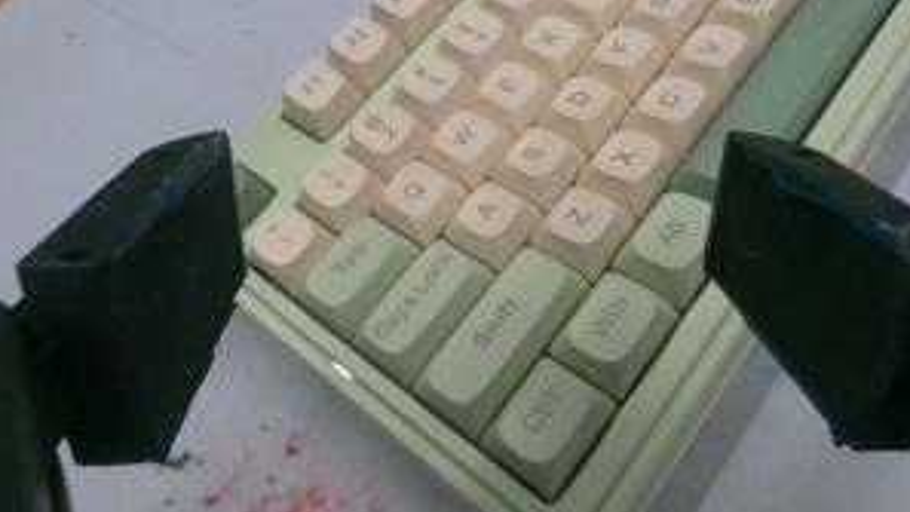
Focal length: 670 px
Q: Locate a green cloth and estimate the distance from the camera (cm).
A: not in view
Q: the depth at the Ctrl key?
A: approximately 12.6 cm
